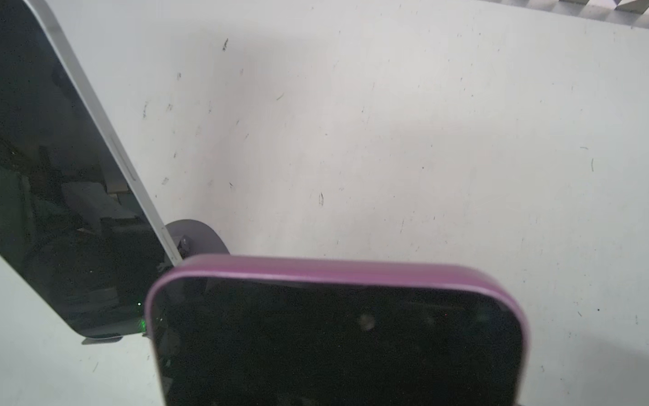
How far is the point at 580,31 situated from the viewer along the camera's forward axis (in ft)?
0.975

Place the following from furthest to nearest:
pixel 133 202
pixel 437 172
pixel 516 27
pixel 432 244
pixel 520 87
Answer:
pixel 516 27
pixel 520 87
pixel 437 172
pixel 432 244
pixel 133 202

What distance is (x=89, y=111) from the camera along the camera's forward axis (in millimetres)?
107

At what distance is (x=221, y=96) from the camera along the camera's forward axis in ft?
0.922

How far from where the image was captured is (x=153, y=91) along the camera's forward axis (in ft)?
0.938

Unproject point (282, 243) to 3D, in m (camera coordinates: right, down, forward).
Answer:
(-0.031, 0.031, 0.230)

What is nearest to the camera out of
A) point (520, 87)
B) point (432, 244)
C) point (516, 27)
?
point (432, 244)

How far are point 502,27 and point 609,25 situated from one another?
95 millimetres

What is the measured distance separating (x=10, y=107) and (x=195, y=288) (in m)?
0.098

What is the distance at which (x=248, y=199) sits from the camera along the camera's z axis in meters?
0.244

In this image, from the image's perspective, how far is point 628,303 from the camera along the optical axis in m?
0.208

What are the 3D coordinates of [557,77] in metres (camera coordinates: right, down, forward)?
(0.200, -0.100, 0.279)

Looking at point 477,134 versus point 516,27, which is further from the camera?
point 516,27

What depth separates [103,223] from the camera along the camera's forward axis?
12.4cm

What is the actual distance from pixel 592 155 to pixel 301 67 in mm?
248

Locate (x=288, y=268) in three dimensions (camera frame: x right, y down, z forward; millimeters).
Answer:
(-7, 13, 60)

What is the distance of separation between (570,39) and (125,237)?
1.247 feet

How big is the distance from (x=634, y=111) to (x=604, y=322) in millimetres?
172

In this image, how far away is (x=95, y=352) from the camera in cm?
20.5

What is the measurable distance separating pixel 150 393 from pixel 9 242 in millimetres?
132

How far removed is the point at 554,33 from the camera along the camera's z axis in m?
0.296

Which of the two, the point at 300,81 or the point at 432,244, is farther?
the point at 300,81

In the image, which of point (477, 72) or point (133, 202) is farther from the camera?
point (477, 72)
